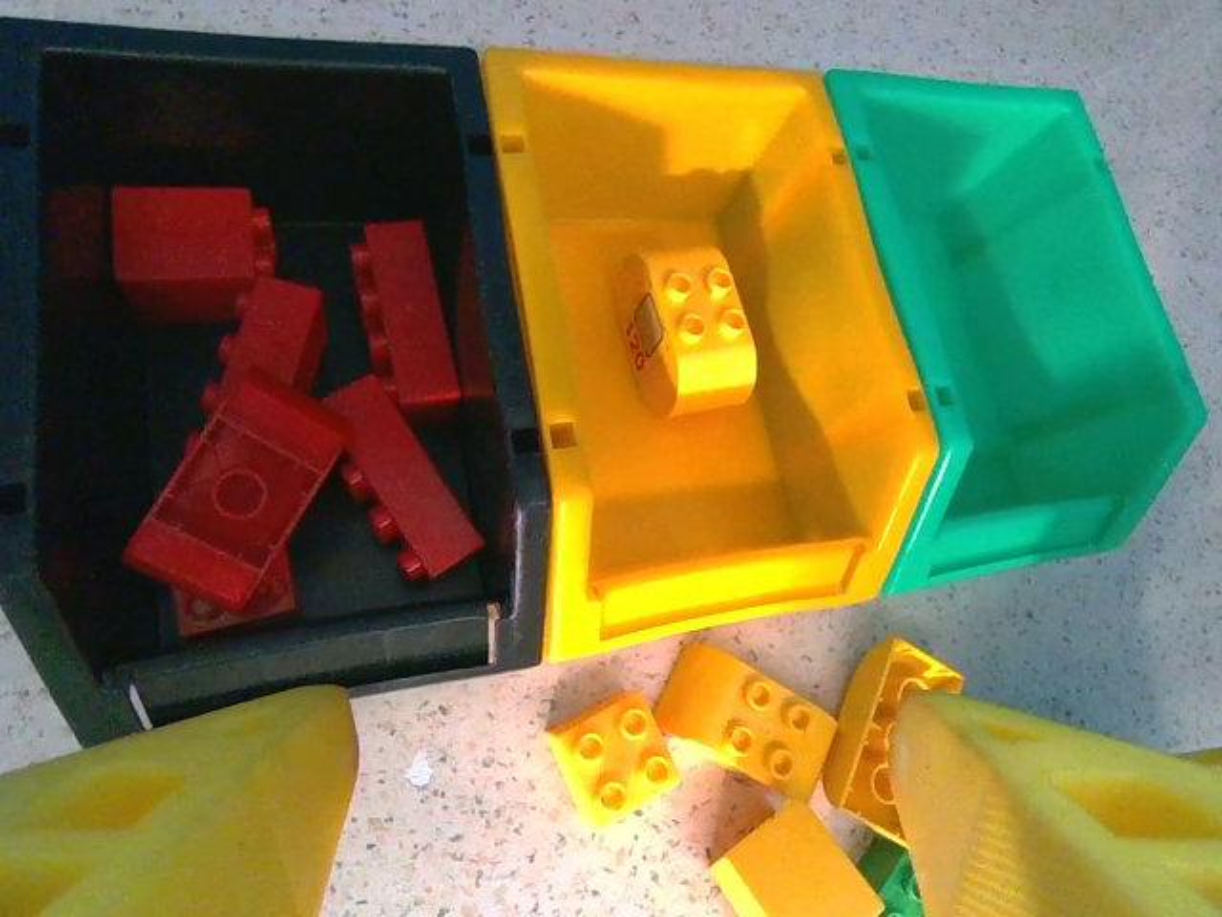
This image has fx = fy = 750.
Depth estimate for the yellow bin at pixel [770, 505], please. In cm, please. That's 29.0 cm.
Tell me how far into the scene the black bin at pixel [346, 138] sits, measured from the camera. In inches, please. About 9.1 in from the camera.
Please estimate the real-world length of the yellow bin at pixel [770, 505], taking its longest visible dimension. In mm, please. around 180 mm
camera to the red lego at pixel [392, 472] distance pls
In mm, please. About 223 mm.
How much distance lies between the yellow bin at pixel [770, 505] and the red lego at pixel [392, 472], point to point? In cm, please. I'd say 14.5 cm.
